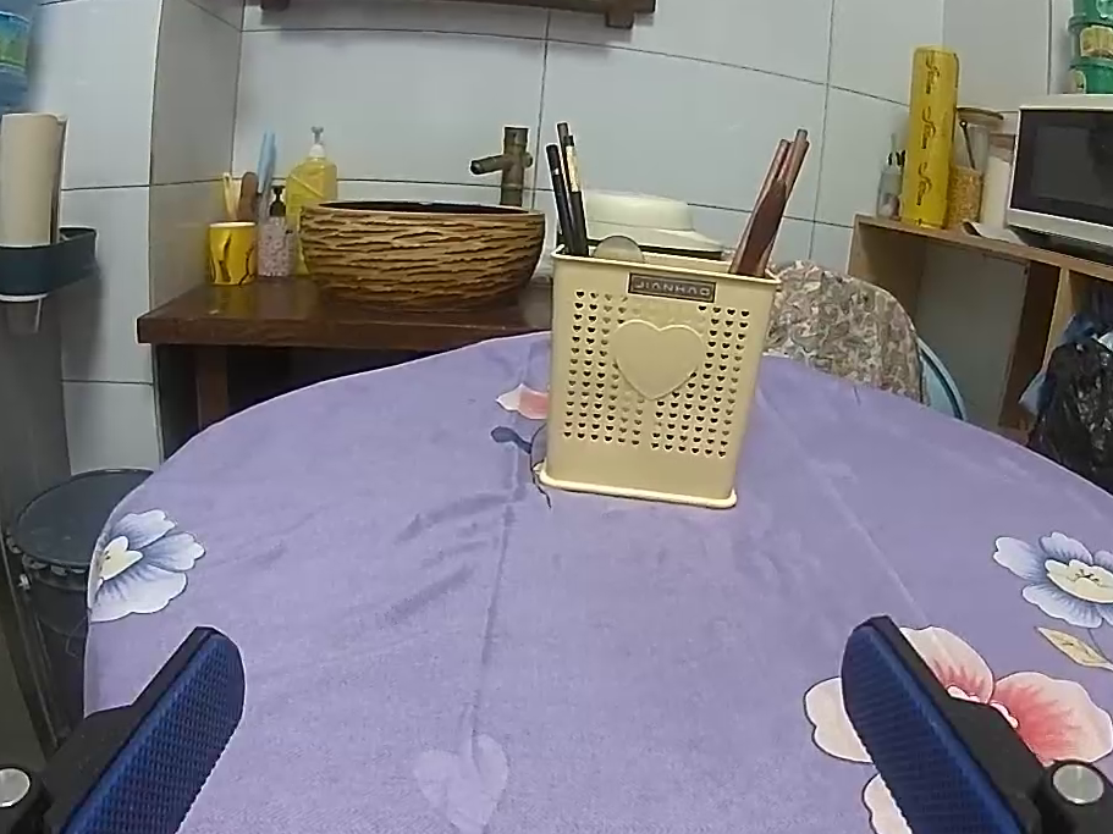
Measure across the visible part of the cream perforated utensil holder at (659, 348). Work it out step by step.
Actual size: about 12.9 cm
Edges: (552, 366), (754, 389)
Size in the image = sqrt((754 - 552)^2 + (389 - 366)^2) = 203 px
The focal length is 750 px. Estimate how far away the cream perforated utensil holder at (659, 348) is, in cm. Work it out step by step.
Depth = focal length * actual size / size in the image = 750 * 12.9 / 203 = 47.7 cm
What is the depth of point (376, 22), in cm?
124.9
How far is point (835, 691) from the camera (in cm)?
30.3
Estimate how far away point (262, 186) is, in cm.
126.8
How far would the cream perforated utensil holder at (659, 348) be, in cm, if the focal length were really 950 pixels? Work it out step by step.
Depth = focal length * actual size / size in the image = 950 * 12.9 / 203 = 60.4 cm
